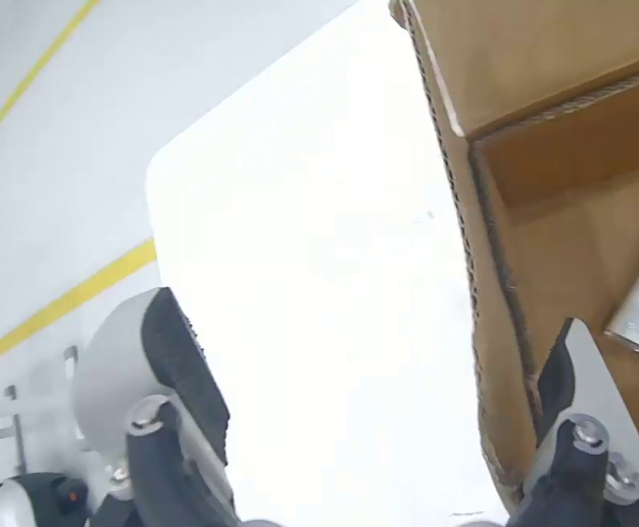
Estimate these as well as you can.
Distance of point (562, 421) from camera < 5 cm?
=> No.
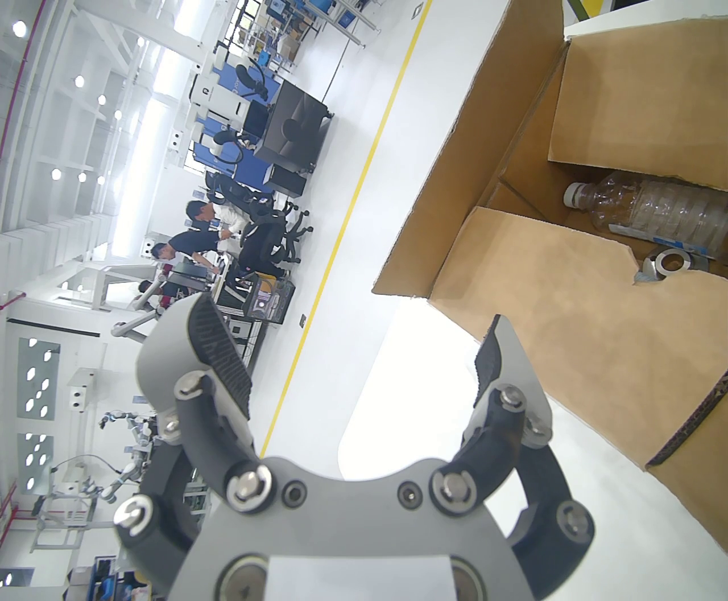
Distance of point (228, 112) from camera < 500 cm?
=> Yes.
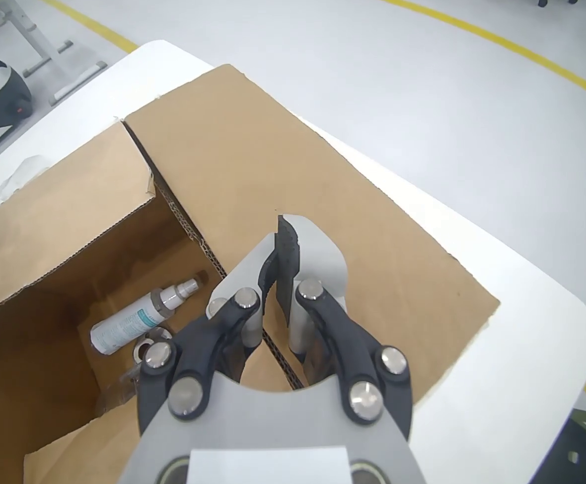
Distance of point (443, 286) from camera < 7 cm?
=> No.
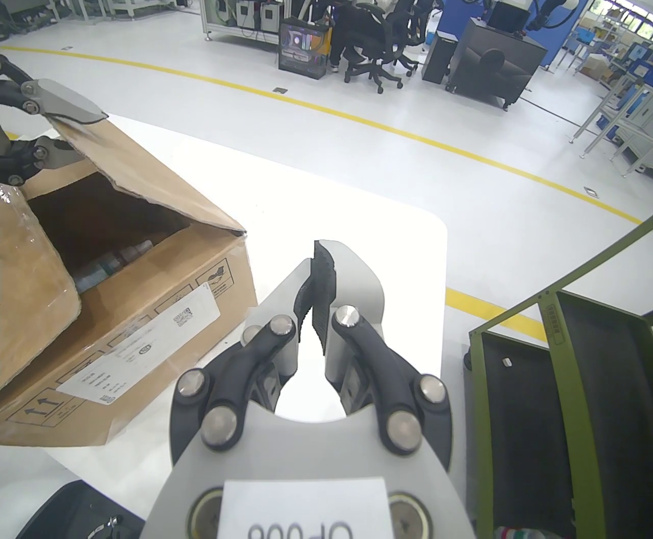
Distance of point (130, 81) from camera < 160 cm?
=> No.
